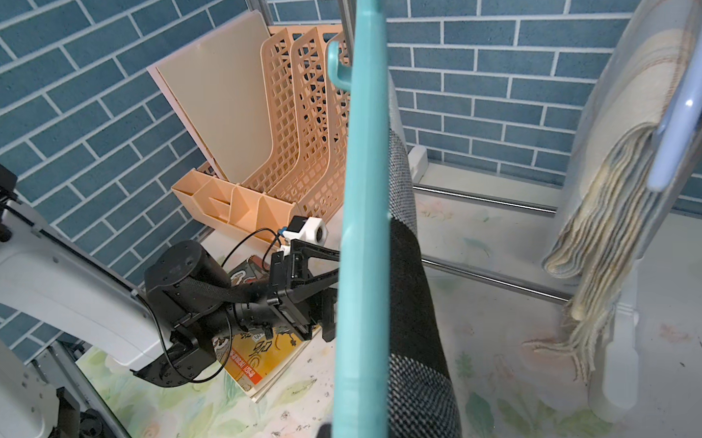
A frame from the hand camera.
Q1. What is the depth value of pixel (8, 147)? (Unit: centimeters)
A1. Somewhere near 50.5cm.

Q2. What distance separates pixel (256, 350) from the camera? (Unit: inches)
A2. Approximately 19.0in.

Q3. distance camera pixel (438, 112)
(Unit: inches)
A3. About 28.2in from the camera.

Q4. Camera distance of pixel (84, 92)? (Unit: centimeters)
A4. Approximately 57.1cm.

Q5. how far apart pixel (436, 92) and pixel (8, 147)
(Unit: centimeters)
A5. Close to 72.8cm.

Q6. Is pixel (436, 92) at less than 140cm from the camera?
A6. yep

